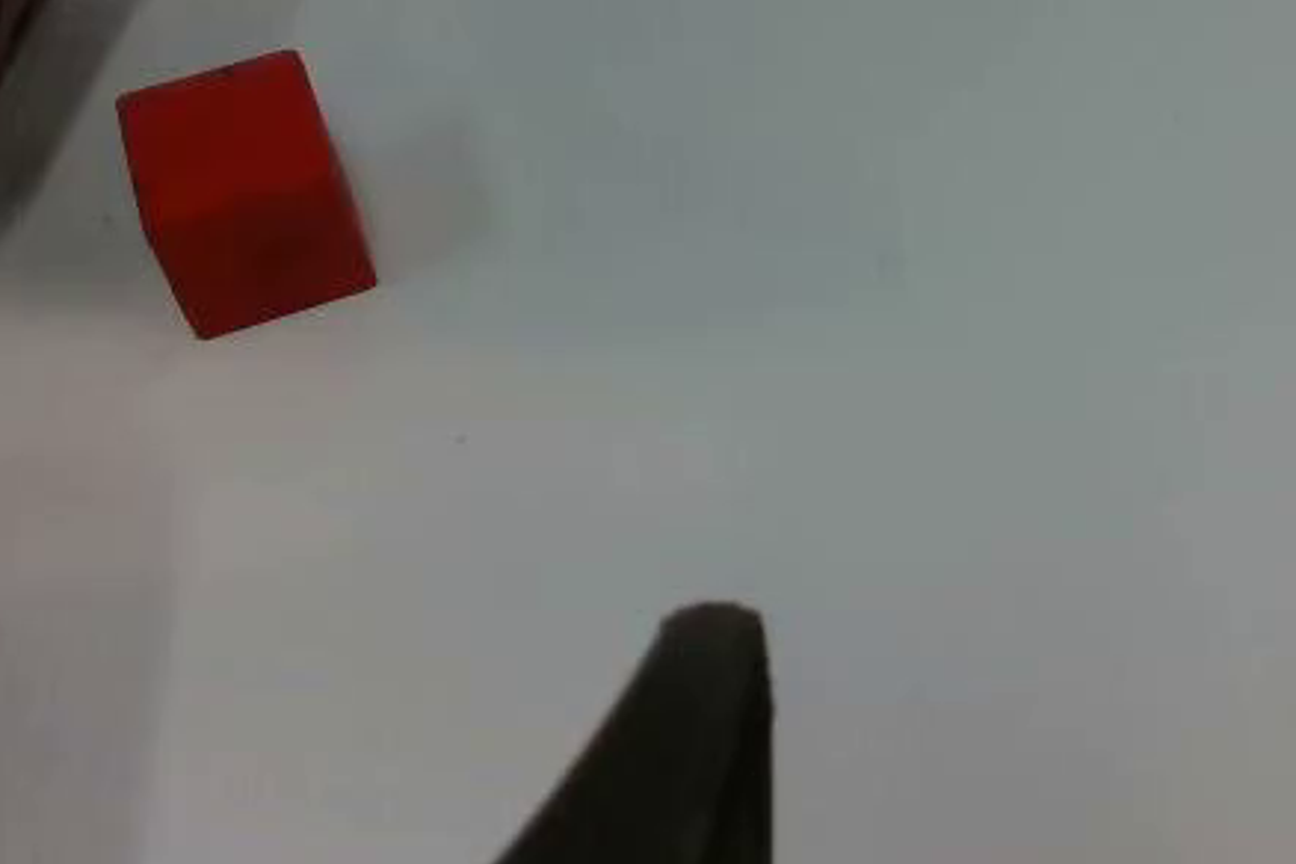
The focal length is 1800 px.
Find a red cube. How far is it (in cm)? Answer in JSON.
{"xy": [247, 193], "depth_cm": 45.6}
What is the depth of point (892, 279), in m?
0.492
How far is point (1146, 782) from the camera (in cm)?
39.9
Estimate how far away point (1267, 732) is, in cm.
40.6
